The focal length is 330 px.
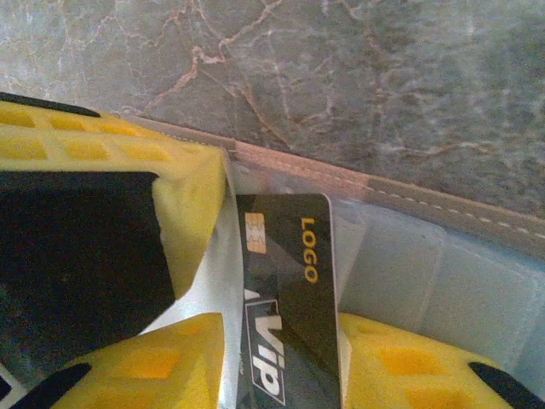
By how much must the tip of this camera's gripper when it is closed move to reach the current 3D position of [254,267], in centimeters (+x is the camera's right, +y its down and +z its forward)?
(-0.7, -1.5, 0.7)

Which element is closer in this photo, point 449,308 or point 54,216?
point 54,216

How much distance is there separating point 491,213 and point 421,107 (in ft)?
0.085

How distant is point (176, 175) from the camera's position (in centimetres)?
6.9

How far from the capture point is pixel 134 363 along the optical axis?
6.9 cm

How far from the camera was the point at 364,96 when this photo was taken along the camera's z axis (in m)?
0.076

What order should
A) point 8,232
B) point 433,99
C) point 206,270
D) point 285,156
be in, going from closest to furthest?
point 8,232
point 433,99
point 285,156
point 206,270

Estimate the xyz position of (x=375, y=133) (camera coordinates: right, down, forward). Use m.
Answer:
(0.023, -0.016, 0.077)

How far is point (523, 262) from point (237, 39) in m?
0.088

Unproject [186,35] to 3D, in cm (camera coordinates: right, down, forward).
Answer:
(-2.8, -5.3, 10.5)

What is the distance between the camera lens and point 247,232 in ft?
0.330

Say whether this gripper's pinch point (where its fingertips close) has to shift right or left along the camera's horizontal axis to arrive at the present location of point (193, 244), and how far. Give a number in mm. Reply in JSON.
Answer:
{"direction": "left", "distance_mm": 20}

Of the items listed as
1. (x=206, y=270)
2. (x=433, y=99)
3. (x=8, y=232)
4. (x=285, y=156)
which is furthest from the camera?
(x=206, y=270)

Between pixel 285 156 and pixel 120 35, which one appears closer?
pixel 285 156

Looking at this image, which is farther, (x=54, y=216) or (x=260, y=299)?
(x=260, y=299)

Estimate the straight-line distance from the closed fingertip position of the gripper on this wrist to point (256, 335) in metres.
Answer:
0.014

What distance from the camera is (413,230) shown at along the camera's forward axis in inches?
3.00

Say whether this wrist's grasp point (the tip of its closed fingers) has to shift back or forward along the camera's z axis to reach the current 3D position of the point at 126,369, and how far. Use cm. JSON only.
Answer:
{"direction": "back", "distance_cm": 2.7}

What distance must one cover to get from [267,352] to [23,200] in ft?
0.261

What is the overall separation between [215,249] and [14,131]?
0.211 feet

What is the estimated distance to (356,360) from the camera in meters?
0.067

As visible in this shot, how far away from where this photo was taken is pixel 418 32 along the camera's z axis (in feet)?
0.218

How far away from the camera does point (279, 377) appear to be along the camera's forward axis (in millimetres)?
100

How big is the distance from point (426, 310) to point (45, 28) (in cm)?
19.8

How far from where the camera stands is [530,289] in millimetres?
65

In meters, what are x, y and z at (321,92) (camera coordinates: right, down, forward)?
(0.011, -0.027, 0.082)

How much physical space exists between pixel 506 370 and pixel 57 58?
20.6 cm
